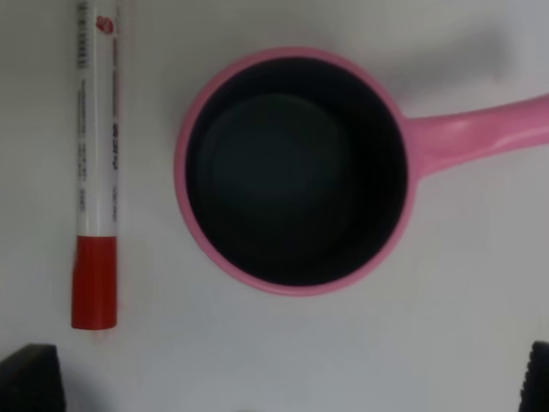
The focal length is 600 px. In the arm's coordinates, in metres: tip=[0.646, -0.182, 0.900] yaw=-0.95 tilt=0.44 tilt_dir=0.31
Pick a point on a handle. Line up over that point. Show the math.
Handle: at (501, 122)
Going straight down, the gripper lands at: (234, 313)
Error right in the picture ≈ 0.086 m
Error up in the picture ≈ 0.072 m
Picture right, in the arm's axes = (cos(yaw), sin(yaw)) = (cos(-0.95), sin(-0.95)) = (0.582, -0.813)
Picture up, in the arm's axes = (-sin(yaw), cos(yaw)) = (0.813, 0.582)
Move = error right × picture right + error up × picture up = 0.086 × (0.582, -0.813) + 0.072 × (0.813, 0.582) = (0.109, -0.028) m
Target = tip + move = (0.646, -0.182) + (0.109, -0.028) = (0.755, -0.210) m
Length of the move = √(0.109² + (-0.028)²) = 0.113 m
Lined up to begin with (within 0.02 m)? 0.113 ≥ 0.02, so no
